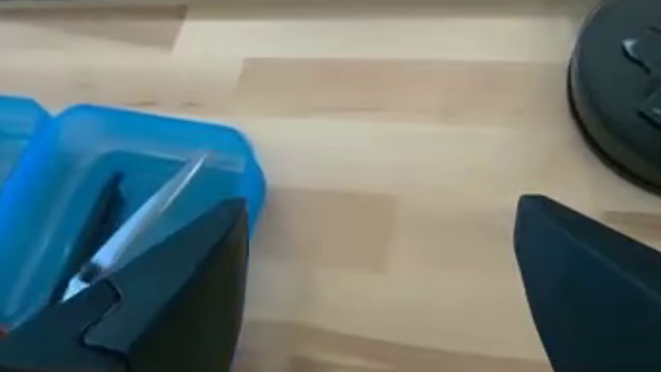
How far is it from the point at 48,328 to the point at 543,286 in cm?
7.1

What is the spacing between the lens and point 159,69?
413mm

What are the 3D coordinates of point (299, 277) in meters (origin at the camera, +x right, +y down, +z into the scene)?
(-0.016, 0.046, 0.327)

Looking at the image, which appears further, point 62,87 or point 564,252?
point 62,87

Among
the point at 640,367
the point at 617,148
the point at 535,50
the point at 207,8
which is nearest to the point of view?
the point at 640,367

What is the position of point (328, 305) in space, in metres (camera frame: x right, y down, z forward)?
(-0.001, 0.058, 0.318)

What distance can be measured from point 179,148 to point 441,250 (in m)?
0.161

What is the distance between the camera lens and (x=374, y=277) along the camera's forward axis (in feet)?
1.043

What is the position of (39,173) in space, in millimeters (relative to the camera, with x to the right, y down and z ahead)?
(-174, -8, 375)

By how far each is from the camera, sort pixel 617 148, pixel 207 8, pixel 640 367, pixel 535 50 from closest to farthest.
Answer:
pixel 640 367
pixel 617 148
pixel 535 50
pixel 207 8

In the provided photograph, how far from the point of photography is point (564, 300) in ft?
0.303

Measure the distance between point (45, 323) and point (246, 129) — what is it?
1.028ft

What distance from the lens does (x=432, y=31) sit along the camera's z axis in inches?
14.65

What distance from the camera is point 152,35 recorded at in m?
0.428

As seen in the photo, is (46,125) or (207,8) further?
(207,8)

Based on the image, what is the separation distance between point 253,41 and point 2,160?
183mm

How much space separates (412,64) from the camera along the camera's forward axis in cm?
36.5

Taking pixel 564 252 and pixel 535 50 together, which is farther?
pixel 535 50

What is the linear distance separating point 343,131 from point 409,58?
0.060 metres

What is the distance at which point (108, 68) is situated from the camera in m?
0.427

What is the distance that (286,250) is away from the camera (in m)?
0.335

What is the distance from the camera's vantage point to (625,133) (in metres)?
0.290

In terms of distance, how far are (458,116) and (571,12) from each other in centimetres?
9.4
